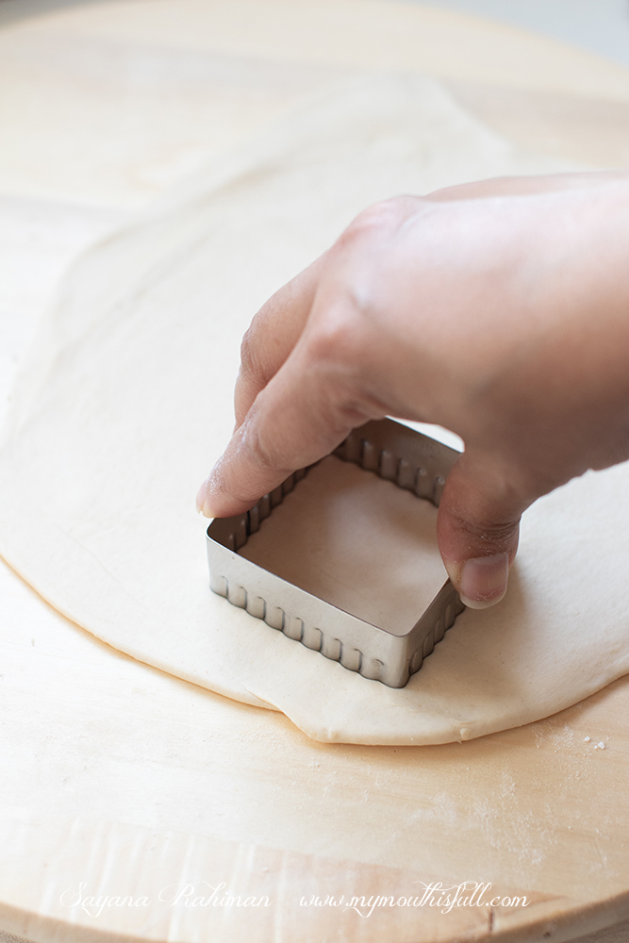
I'd like to know the width of the stainless steel cutter at (317, 613). Roughly is fine. Say it as you would aloud.
Answer:
Six centimetres
